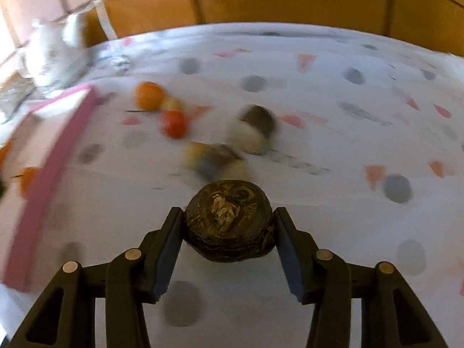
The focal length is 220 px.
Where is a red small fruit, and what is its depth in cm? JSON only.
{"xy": [173, 121], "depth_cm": 20.4}
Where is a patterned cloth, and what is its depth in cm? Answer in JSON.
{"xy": [393, 159], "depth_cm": 16.5}
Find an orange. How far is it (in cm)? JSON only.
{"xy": [149, 94], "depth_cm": 23.4}
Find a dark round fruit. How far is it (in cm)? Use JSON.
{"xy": [227, 225], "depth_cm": 9.9}
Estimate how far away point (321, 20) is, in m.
0.341
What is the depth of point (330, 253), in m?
0.074
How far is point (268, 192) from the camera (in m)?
0.165
